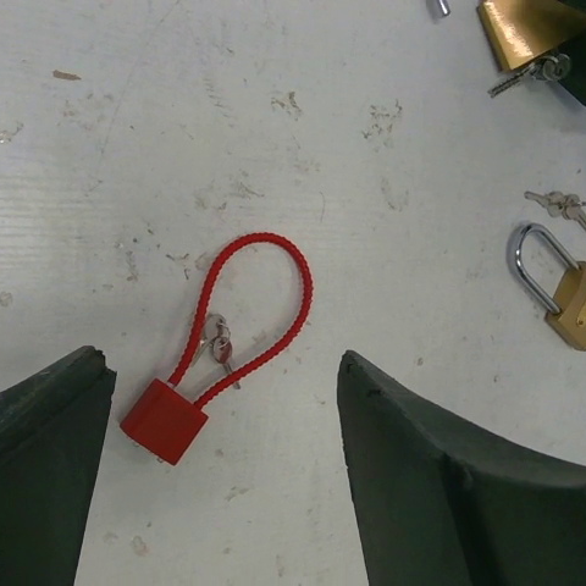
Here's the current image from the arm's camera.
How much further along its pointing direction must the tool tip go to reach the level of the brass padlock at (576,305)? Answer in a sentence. Only counting the approach direction, the brass padlock at (576,305) is forward of the fingertip plane by 17.3 centimetres.
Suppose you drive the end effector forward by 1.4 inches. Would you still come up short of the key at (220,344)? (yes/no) yes
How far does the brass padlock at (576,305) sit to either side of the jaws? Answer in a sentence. To be in line with the brass padlock at (576,305), the fingertips should slide 26.4 centimetres to the right.
